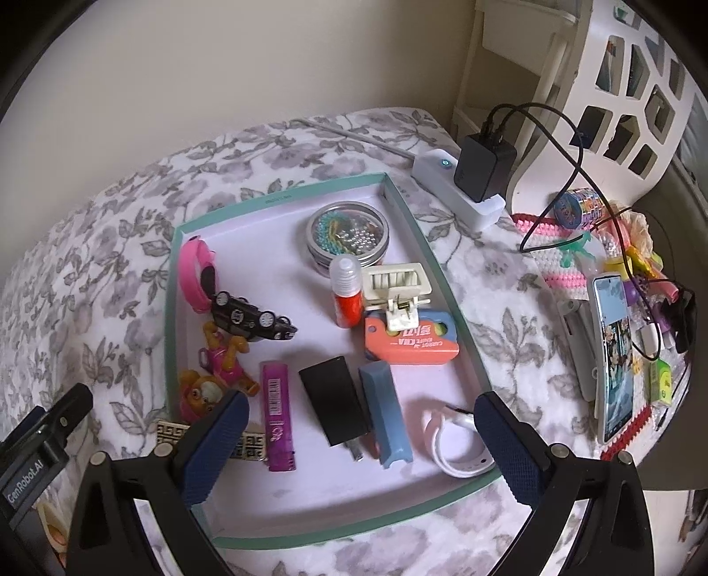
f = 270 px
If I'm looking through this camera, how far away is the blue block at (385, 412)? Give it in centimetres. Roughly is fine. In camera coordinates, the blue block at (385, 412) has a depth of 15 cm.
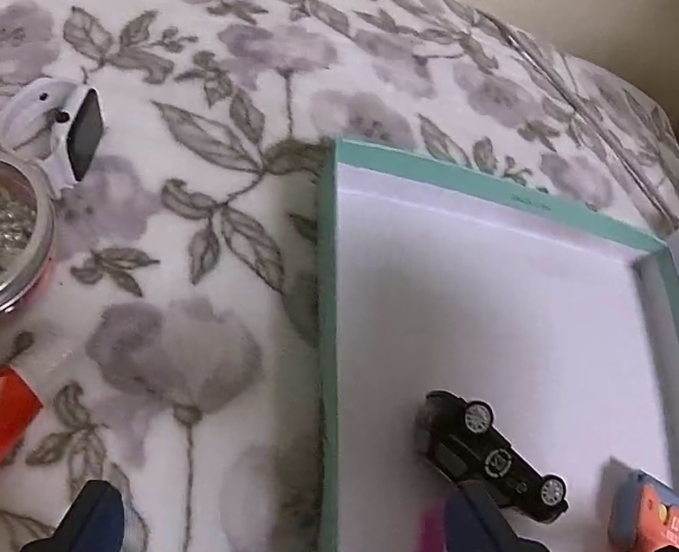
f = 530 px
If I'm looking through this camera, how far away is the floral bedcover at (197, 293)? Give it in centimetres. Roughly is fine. In camera coordinates, the floral bedcover at (197, 293) has a depth of 21 cm.
